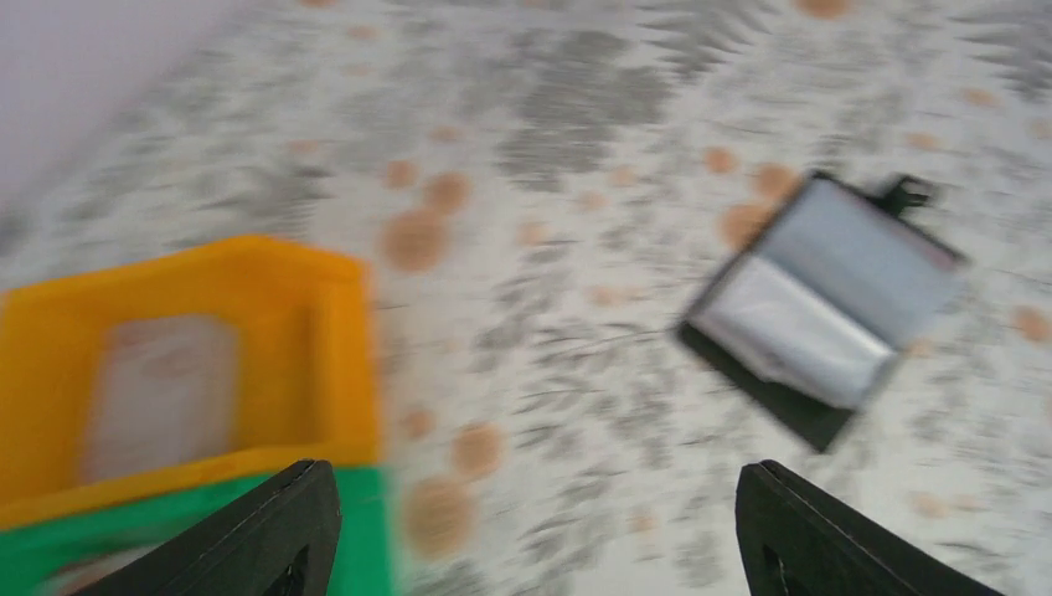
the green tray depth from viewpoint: 23 centimeters.
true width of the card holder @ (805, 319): 10 centimeters.
